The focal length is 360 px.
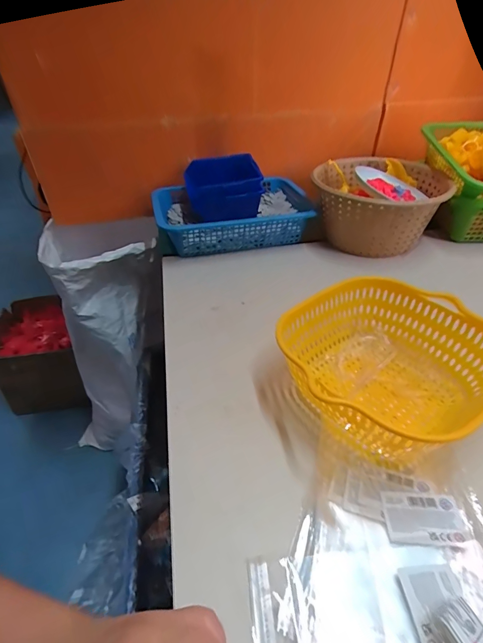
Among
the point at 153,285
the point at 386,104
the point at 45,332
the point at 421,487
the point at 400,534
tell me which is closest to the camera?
the point at 400,534

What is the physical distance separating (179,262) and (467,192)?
1.626 feet

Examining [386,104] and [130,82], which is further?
[386,104]

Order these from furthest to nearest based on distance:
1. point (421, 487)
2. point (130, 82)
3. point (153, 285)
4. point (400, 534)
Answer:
point (153, 285) → point (130, 82) → point (421, 487) → point (400, 534)

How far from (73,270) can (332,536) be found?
60.9 centimetres

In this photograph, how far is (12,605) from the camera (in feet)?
0.83

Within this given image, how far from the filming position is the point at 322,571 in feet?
0.89

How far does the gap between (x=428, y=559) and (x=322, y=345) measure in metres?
0.23

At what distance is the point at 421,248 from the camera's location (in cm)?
64.5

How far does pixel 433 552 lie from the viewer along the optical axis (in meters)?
0.27

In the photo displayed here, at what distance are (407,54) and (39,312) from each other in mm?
1241

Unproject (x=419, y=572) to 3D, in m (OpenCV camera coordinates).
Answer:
(0.129, 0.182, 0.264)

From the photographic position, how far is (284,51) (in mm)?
688

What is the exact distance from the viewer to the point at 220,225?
1.969ft

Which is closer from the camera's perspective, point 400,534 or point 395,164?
point 400,534

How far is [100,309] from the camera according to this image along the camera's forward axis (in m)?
0.78

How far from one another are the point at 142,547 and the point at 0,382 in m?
0.90

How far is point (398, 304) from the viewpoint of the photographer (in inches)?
17.23

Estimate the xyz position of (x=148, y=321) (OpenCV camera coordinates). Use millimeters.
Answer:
(-238, -1, 932)

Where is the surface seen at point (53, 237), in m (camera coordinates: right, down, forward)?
(-0.381, -0.171, 0.739)

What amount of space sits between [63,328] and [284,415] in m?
1.05

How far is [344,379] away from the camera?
0.41 m

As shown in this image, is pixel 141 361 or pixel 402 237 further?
pixel 141 361
